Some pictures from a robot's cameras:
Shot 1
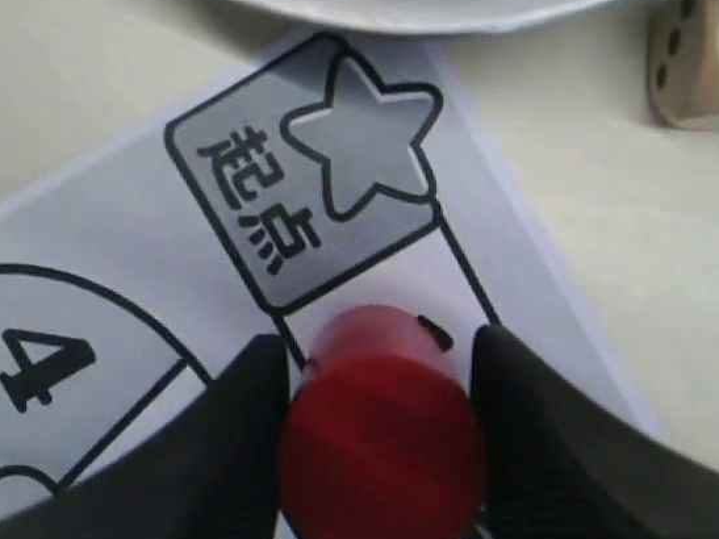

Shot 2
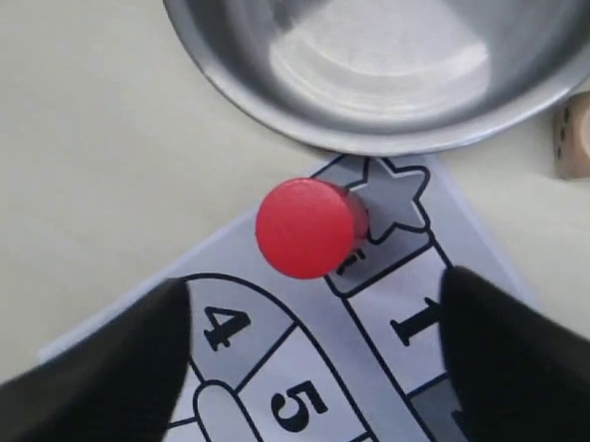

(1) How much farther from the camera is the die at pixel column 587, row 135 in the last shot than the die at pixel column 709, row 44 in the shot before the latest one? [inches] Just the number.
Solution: 1.6
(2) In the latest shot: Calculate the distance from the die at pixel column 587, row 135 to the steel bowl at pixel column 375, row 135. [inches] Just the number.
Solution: 2.8
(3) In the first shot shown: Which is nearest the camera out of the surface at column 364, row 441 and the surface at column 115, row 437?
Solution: surface at column 364, row 441
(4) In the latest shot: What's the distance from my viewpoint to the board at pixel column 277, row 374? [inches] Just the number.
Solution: 8.8
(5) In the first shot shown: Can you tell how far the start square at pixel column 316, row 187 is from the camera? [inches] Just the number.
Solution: 6.1
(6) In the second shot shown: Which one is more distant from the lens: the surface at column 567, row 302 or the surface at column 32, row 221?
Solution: surface at column 32, row 221
